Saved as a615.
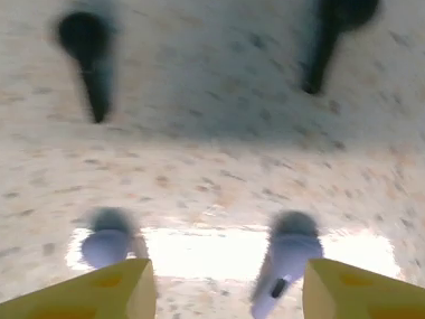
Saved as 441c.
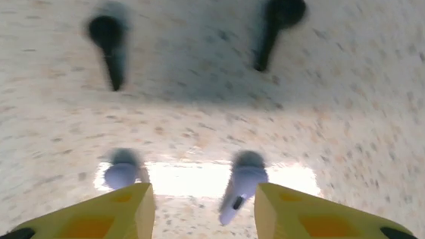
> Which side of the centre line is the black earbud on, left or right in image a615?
Left
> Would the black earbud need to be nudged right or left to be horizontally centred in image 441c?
Right
